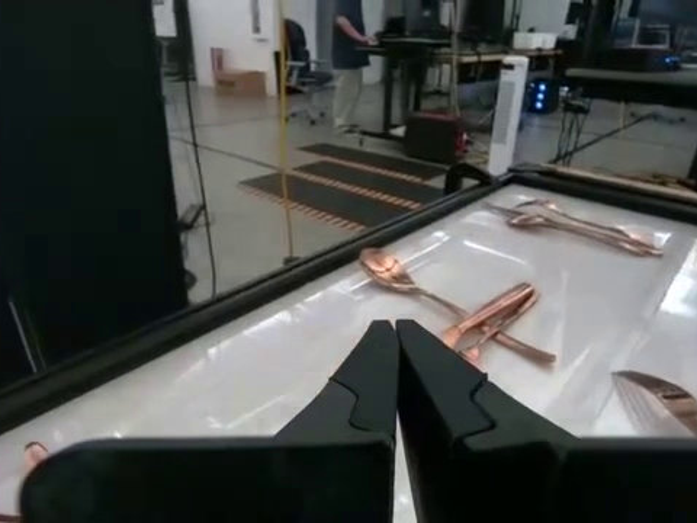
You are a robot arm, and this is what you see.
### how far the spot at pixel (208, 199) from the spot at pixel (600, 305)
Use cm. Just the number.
317.7

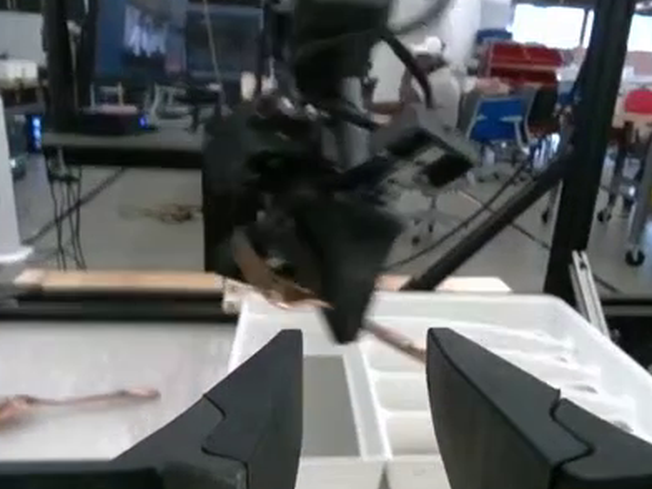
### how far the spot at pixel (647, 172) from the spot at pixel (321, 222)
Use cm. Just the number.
391.2

